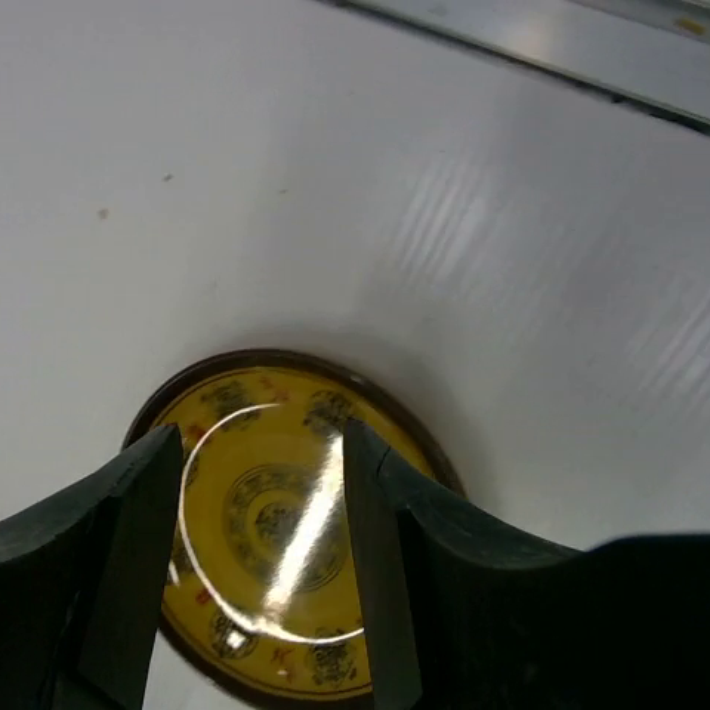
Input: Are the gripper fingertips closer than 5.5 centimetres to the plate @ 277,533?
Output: no
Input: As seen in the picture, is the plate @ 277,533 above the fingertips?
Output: no
